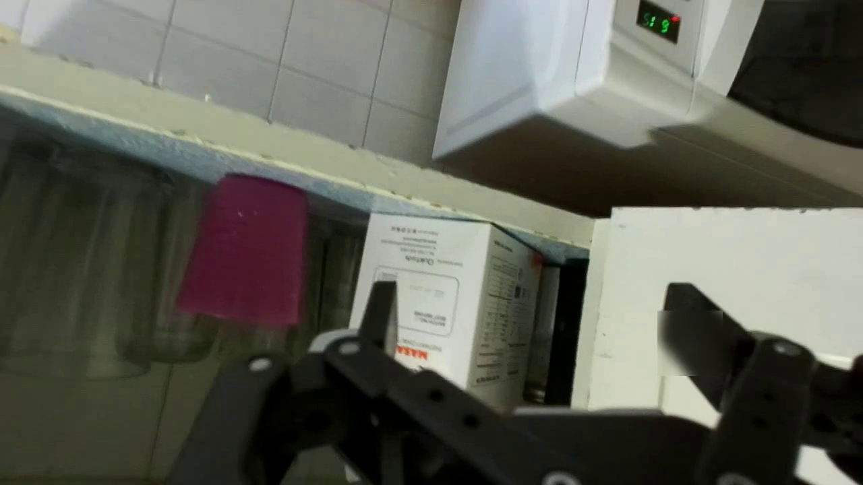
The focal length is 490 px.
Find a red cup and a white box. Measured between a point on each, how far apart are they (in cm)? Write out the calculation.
Red cup: at (247, 248), depth ≈ 29.0 cm
White box: at (425, 282), depth ≈ 33.0 cm
Difference in the image plane ≈ 10.6 cm
Depth difference = 33.0 − 29.0 = 4.0 cm
Distance = √(difference in the image plane² + depth difference²) = √(10.6² + 4.0²) = 11.3 cm
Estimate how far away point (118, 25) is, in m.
0.484
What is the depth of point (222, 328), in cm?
42.1
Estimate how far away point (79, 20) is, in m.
0.471
